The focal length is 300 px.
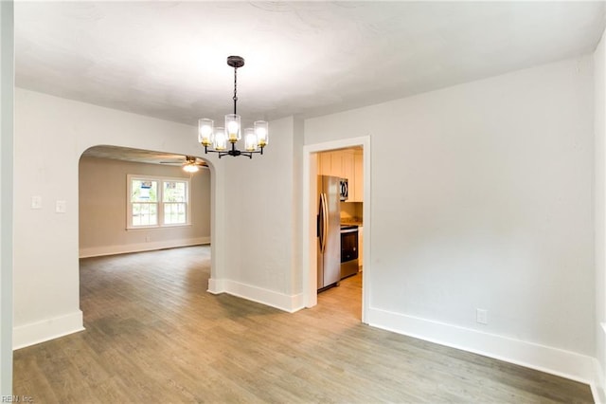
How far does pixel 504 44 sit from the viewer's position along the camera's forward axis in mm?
2121

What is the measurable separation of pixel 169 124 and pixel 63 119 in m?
1.18

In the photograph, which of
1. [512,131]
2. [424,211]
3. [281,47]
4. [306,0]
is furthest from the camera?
[424,211]

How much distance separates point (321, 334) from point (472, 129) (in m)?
2.55

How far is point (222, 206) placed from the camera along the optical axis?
4.78m

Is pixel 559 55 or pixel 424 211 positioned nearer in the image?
pixel 559 55

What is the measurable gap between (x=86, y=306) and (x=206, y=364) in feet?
8.32

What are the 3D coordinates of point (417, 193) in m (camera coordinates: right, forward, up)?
(1.20, 3.14, 0.08)

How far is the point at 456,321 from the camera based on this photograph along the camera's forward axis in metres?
2.90

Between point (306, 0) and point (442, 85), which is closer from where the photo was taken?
point (306, 0)

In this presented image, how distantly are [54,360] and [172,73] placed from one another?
276 centimetres

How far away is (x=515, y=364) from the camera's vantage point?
101 inches

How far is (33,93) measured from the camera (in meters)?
3.06

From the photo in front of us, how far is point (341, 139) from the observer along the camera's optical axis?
12.2 ft

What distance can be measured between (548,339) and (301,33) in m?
3.07

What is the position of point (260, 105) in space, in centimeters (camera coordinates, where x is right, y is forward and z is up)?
(-49, 345, 111)

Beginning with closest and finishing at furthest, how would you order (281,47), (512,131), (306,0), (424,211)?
(306,0) < (281,47) < (512,131) < (424,211)

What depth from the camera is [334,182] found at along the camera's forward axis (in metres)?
4.96

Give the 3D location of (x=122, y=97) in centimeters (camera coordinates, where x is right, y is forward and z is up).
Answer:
(-192, 318, 111)

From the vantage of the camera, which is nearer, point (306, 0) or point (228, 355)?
point (306, 0)

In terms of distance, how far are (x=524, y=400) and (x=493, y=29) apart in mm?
2551

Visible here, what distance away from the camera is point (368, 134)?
137 inches

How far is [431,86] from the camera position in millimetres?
2904
